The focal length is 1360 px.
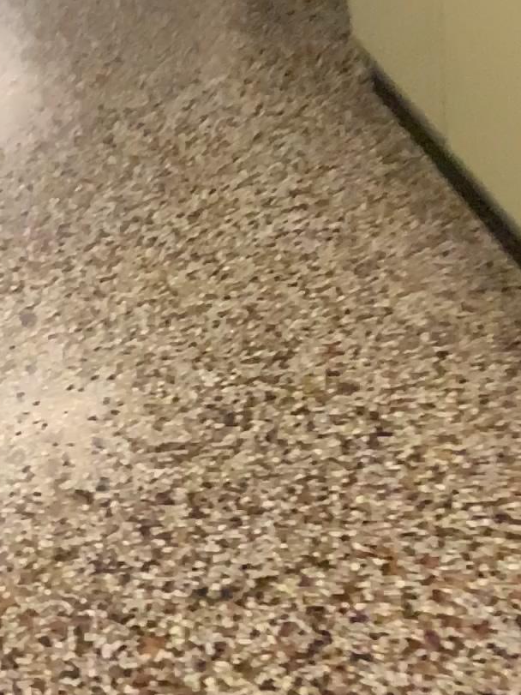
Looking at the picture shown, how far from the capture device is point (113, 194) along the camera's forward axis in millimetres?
2948

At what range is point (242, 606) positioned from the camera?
1900mm

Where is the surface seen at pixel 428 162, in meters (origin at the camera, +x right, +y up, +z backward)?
(0.36, 0.39, -2.88)

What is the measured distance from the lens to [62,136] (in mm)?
3231

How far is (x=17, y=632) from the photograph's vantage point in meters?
1.90

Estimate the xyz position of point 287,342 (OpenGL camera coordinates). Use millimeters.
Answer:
(47, 9, -2408)

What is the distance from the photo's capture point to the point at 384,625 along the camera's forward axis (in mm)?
1839

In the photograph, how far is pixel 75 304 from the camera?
2.59 meters

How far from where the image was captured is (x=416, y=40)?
2752 mm

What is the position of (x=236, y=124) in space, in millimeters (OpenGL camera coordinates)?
(-58, 527, -3192)

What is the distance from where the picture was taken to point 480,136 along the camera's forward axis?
2461 mm

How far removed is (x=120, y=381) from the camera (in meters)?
2.37
